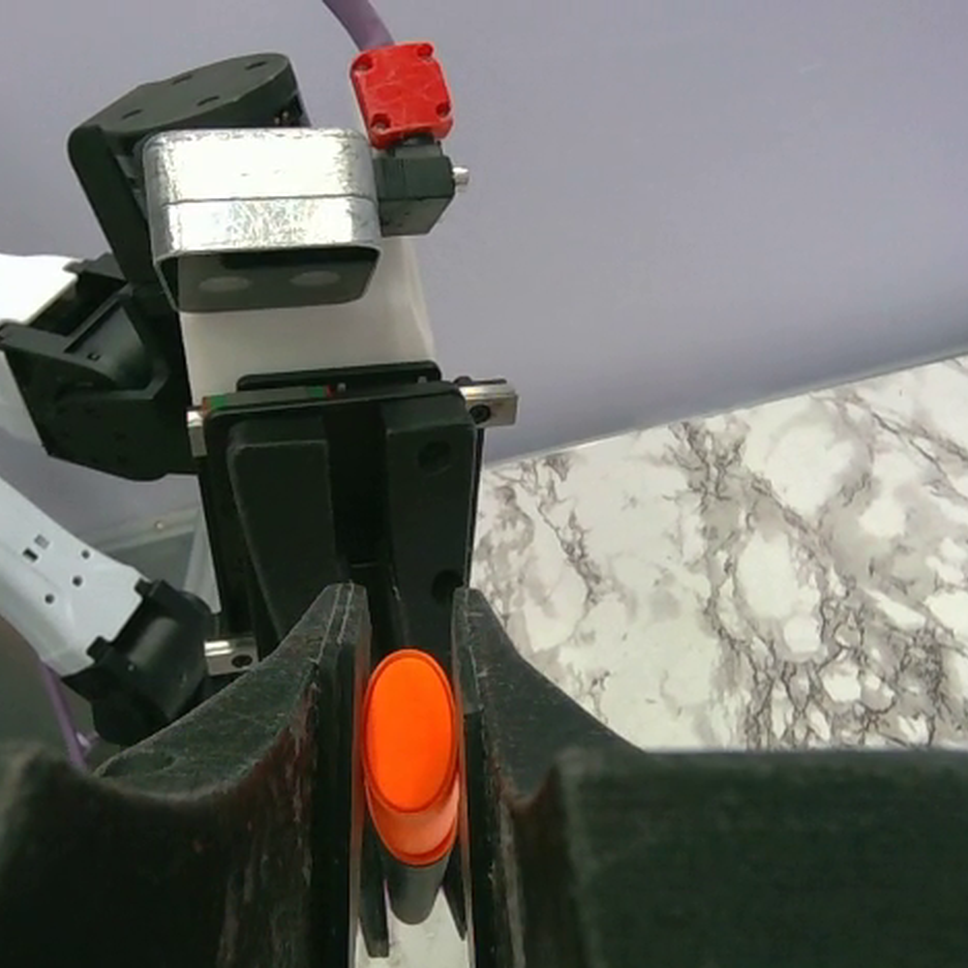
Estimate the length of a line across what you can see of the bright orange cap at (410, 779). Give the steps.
True span ≈ 3.4 cm
Edges: (406, 650), (413, 863)
Span in pixels = √((413 − 406)² + (863 − 650)²) = 213 px
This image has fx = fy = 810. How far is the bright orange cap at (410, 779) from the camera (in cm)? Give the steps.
Depth = focal length × true span / span in pixels = 810 × 3.4 / 213 = 12.9 cm
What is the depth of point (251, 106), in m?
0.21
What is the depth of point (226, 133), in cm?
14.4
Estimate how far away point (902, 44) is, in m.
0.59
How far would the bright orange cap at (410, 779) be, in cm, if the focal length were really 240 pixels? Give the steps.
Depth = focal length × true span / span in pixels = 240 × 3.4 / 213 = 3.8 cm
